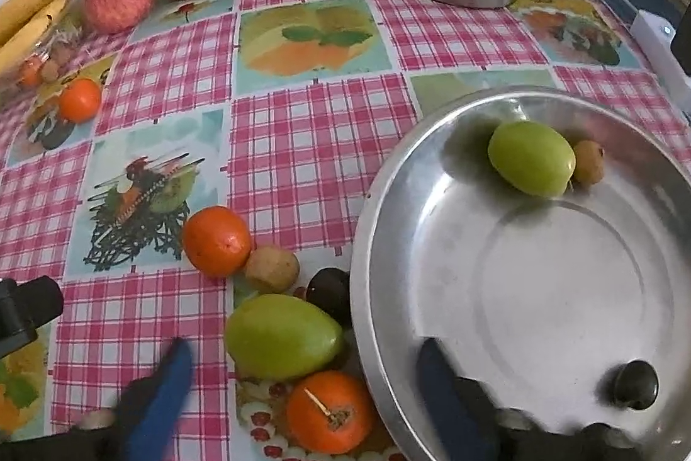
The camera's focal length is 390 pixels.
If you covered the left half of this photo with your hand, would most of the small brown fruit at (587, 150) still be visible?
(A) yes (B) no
A
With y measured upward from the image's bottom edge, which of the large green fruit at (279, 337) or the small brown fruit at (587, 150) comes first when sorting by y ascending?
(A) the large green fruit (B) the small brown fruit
A
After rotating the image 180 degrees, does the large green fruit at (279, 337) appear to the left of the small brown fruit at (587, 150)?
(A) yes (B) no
B
